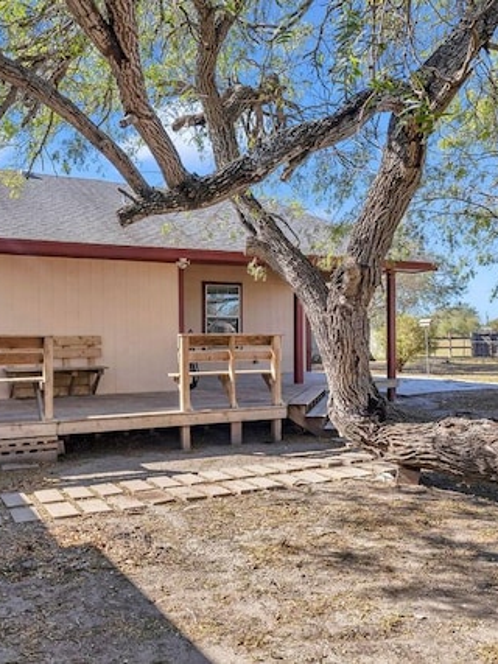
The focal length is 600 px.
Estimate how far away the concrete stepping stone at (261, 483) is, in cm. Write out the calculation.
Edges: (246, 482), (281, 483)
Actual span ≈ 33.0 cm
Apparent span = √((281 − 246)² + (483 − 482)²) = 35 px
Distance from the camera = focal length × actual span / apparent span = 600 × 33.0 / 35 = 565.7 cm
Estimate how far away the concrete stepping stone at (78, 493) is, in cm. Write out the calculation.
Edges: (64, 493), (91, 491)
Actual span ≈ 23.8 cm
Apparent span = √((91 − 64)² + (493 − 491)²) = 27 px
Distance from the camera = focal length × actual span / apparent span = 600 × 23.8 / 27 = 528.9 cm
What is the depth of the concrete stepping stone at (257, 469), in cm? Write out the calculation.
Edges: (245, 469), (277, 468)
Actual span ≈ 33.4 cm
Apparent span = √((277 − 245)² + (469 − 468)²) = 32 px
Distance from the camera = focal length × actual span / apparent span = 600 × 33.4 / 32 = 626.2 cm
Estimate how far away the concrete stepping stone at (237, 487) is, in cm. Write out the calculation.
Edges: (223, 487), (257, 487)
Actual span ≈ 31.1 cm
Apparent span = 257 − 223 = 34 px
Distance from the camera = focal length × actual span / apparent span = 600 × 31.1 / 34 = 548.8 cm
